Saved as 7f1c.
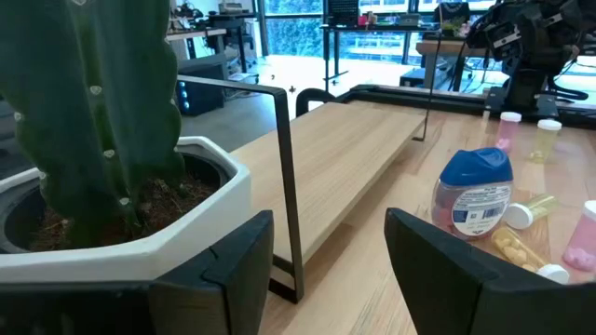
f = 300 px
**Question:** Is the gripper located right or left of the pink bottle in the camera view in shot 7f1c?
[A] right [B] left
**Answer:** B

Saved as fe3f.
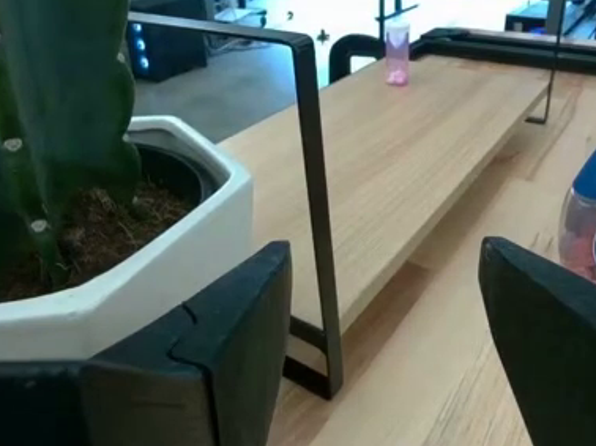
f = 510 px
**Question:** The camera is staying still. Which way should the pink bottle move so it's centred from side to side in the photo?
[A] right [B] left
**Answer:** B

